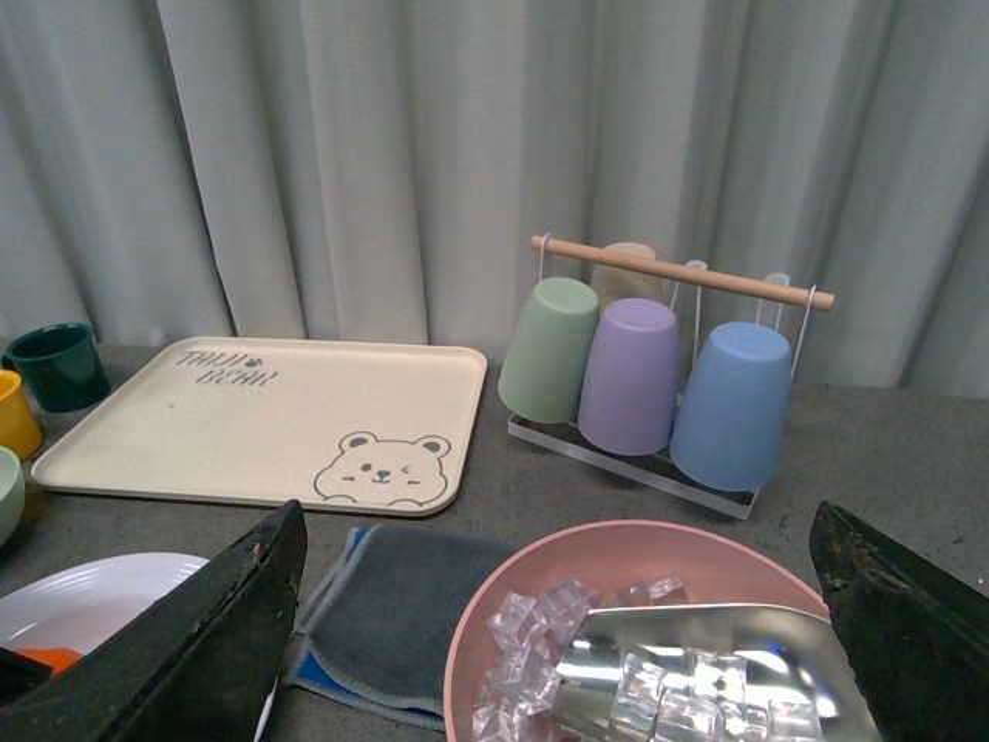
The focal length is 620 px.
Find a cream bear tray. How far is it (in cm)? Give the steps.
Location: (334, 425)
Edge pixels: (96, 408), (470, 434)
Size in pixels = √((470 - 96)² + (434 - 408)²) = 375 px
Actual size ≈ 38.9 cm
Depth = focal length · actual size / size in pixels = 620 · 38.9 / 375 = 64.3 cm
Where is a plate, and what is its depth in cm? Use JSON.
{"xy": [73, 609], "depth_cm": 40.4}
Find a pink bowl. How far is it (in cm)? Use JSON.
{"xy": [609, 555], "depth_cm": 35.9}
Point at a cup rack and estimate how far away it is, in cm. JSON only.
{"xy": [654, 470], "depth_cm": 52.5}
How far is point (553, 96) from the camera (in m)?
0.561
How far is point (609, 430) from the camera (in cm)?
47.9
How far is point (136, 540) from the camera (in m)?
0.486
